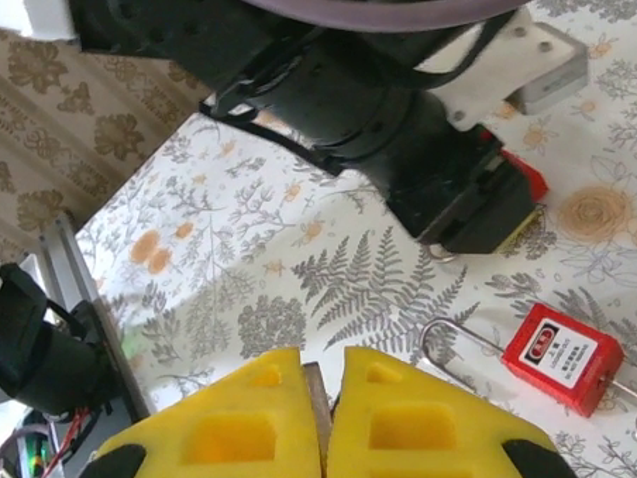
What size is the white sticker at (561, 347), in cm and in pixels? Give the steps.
Real size ≈ 2.6 cm
Opposite edges: (546, 374), (571, 330)
Size in pixels = √((571 − 546)² + (374 − 330)²) = 51 px
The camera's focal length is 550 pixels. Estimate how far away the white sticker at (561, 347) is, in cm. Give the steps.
Distance from the camera = focal length × real size ÷ size in pixels = 550 × 2.6 ÷ 51 = 28.0 cm
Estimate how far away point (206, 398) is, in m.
0.074
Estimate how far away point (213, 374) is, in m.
0.421
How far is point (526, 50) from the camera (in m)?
0.273
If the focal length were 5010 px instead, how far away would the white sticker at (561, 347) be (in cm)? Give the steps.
Distance from the camera = focal length × real size ÷ size in pixels = 5010 × 2.6 ÷ 51 = 255.4 cm
